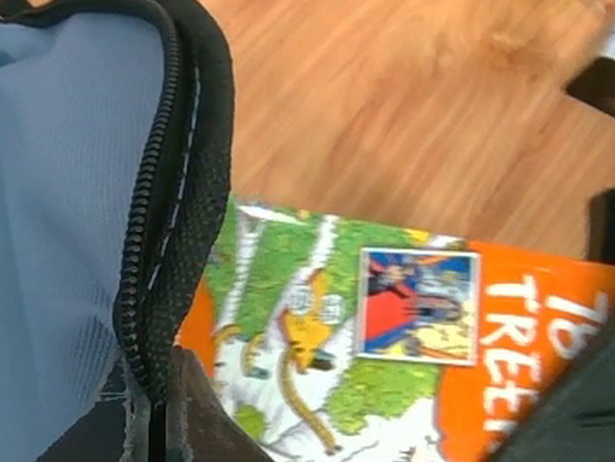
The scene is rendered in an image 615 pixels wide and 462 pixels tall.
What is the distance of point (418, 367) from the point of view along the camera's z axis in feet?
0.856

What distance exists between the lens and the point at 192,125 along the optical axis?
135 millimetres

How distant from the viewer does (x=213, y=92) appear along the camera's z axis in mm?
139

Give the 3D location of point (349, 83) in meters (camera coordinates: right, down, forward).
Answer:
(0.023, -0.086, 0.457)

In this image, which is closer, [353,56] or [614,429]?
[614,429]

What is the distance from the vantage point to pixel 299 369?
26.0cm

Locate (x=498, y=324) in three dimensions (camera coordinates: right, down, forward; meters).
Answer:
(0.062, 0.031, 0.263)

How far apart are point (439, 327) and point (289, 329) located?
0.050 metres

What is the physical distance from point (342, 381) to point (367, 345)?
0.015m

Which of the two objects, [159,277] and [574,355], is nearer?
[159,277]

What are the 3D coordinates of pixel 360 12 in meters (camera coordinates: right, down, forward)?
(0.029, -0.130, 0.470)

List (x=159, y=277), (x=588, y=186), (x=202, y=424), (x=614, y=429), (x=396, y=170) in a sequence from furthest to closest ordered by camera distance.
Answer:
(x=588, y=186), (x=396, y=170), (x=614, y=429), (x=159, y=277), (x=202, y=424)

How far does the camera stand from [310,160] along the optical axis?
17.21 inches

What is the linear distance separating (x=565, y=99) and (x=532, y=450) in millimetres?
315

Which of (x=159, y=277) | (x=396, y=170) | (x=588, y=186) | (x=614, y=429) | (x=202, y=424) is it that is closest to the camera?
(x=202, y=424)

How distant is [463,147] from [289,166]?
0.113 metres

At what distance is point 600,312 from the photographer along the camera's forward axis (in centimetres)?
26.4

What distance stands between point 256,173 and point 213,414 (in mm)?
324

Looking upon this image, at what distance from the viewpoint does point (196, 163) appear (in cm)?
13.2

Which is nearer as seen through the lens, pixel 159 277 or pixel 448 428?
pixel 159 277

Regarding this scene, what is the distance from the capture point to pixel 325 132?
444 millimetres

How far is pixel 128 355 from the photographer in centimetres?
11.7
